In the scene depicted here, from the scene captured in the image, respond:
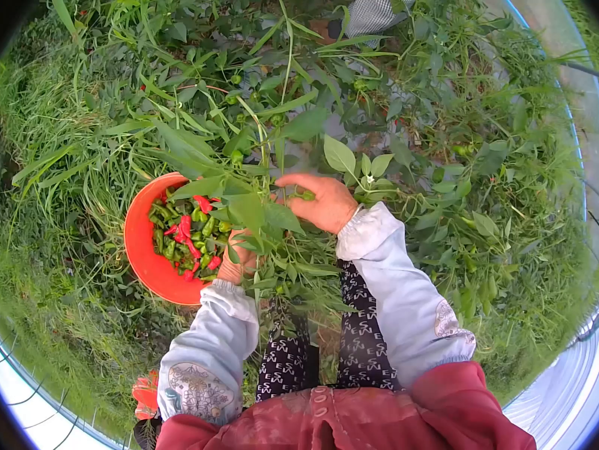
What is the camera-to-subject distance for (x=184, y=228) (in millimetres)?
515

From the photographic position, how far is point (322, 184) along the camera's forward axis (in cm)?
30.3

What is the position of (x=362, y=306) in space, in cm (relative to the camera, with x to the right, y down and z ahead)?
(12.3, 16.1, 42.4)

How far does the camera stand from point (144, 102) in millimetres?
356

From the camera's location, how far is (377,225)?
0.273 m

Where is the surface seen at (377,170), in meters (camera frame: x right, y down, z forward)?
(0.123, -0.086, 0.342)

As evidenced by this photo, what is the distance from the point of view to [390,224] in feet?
0.925

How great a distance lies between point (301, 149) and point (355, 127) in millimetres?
215

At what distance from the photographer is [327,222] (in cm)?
30.6

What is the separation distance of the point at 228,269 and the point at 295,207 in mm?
153

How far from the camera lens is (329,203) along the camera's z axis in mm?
302

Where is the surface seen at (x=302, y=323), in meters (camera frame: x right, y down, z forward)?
(0.005, 0.253, 0.553)

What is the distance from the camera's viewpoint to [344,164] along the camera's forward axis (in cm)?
33.8

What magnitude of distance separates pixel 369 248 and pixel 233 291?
21.3 centimetres

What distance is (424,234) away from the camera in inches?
15.59
